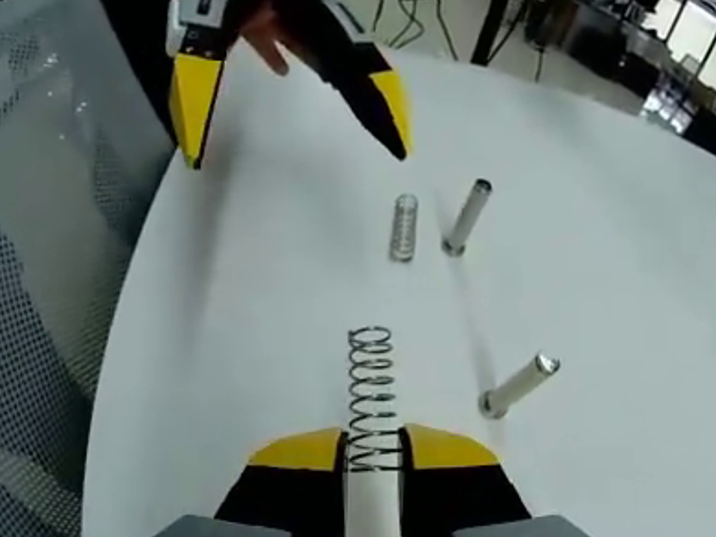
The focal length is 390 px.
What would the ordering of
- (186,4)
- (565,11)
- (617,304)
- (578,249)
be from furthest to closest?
(565,11), (578,249), (617,304), (186,4)

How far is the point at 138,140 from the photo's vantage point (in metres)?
0.253

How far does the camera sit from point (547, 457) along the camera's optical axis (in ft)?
0.582

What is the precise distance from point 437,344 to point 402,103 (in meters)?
0.132

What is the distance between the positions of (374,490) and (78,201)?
0.233 meters

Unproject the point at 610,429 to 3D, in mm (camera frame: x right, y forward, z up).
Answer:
(157, 192, -101)

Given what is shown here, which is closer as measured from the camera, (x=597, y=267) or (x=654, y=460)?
(x=654, y=460)

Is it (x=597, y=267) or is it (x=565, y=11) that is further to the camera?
(x=565, y=11)

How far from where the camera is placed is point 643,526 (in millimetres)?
149

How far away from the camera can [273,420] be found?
173 millimetres

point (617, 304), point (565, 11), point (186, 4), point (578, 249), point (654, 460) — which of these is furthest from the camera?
point (565, 11)

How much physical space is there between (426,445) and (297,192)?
8.45 inches

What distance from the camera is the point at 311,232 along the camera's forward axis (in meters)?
0.251

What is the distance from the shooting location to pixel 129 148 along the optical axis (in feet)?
0.797

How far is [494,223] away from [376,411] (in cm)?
17.9

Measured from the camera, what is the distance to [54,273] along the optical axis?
0.172m

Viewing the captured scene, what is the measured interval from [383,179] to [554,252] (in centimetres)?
14.9

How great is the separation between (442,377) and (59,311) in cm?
21.8

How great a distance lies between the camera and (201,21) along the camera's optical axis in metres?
0.144

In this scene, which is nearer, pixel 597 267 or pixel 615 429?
pixel 615 429

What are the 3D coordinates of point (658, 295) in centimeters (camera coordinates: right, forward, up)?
(27.2, 27.7, -2.6)

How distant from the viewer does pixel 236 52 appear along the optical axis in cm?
42.4

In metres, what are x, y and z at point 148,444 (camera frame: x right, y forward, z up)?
(-0.099, 0.151, -0.083)
